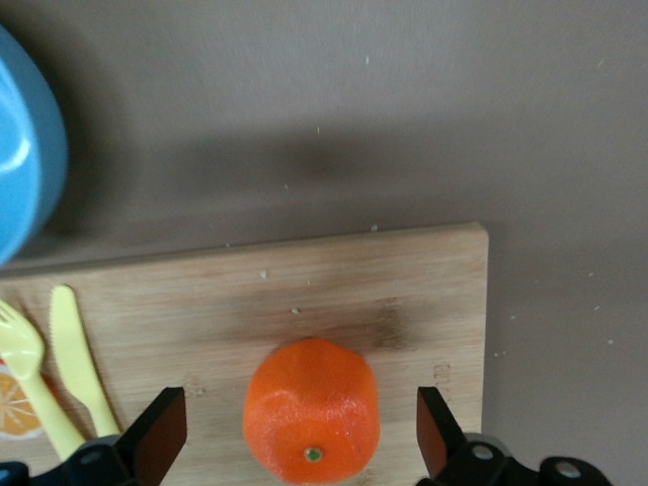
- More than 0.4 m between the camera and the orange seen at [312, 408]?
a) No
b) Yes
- a
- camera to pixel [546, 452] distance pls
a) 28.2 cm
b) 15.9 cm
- a
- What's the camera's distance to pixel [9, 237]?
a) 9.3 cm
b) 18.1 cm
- b
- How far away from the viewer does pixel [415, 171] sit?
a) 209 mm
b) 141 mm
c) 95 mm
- a
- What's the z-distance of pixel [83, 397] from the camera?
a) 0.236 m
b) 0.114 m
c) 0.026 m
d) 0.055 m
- a
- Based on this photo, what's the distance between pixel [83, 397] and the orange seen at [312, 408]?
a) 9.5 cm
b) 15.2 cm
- b
